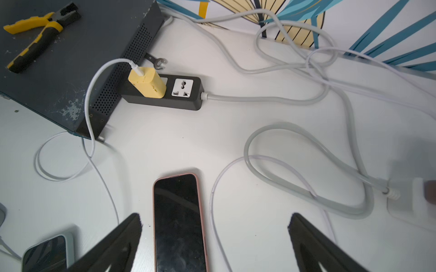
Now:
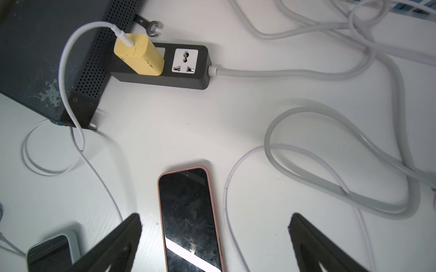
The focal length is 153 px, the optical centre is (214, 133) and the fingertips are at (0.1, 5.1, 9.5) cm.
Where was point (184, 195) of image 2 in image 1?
[175, 198]
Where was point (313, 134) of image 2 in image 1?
[284, 147]
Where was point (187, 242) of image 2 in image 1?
[175, 242]
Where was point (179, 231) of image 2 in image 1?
[169, 231]
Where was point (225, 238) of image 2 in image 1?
[210, 238]
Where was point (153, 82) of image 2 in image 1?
[155, 104]
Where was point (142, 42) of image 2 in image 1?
[150, 73]
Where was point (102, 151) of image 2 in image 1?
[106, 160]
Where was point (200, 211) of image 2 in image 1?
[188, 212]
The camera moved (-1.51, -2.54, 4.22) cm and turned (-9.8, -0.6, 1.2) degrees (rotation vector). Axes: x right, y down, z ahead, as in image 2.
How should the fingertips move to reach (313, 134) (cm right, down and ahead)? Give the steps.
Same point in image 1: (284, 147)
Lens distortion: small
With the camera's turn undone = (284, 147) rotated by (9.8, 0.6, -1.2) degrees = (286, 119)
Disparity in x = 286 - 313 = -27 px
Pixels from centre = 286 - 214 = 72 px
Depth = (focal length × move right - pixels from centre × move ahead) / disparity = (153 × (-1.51) - 72 × 4.22) / (-27) = (-231.03 - 303.84) / (-27) = -534.87 / (-27) = 19.8 cm
Right of the camera = (x - centre x) × depth / focal length = (313 - 214) × 19.8 / 153 = 12.8 cm
Down from the camera = (y - centre y) × depth / focal length = (134 - 133) × 19.8 / 153 = 0.1 cm
Offset = (right, down, depth) - fingertips = (12.8, 0.1, 19.8) - (0.1, 5.1, 9.5) = (12.7, -5.0, 10.3) cm
Would the fingertips close on that exact spot? no
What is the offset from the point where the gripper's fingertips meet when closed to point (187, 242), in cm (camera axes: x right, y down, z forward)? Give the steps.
Same point in image 1: (175, 242)
Lens distortion: small
With the camera's turn undone = (175, 242) rotated by (9.8, 0.6, -1.2) degrees = (182, 207)
Disparity in y = 207 - 242 = -35 px
Pixels from centre = 207 - 133 = 74 px
Depth = (focal length × move down - pixels from centre × move ahead) / disparity = (153 × (-2.54) - 74 × 4.22) / (-35) = (-388.62 - 312.28) / (-35) = -700.9 / (-35) = 20.0 cm
Right of the camera ≈ -3.6 cm
Down from the camera ≈ 13.3 cm
Offset = (right, down, depth) - fingertips = (-3.6, 13.3, 20.0) - (0.1, 5.1, 9.5) = (-3.7, 8.2, 10.5) cm
Would the fingertips close on that exact spot? no
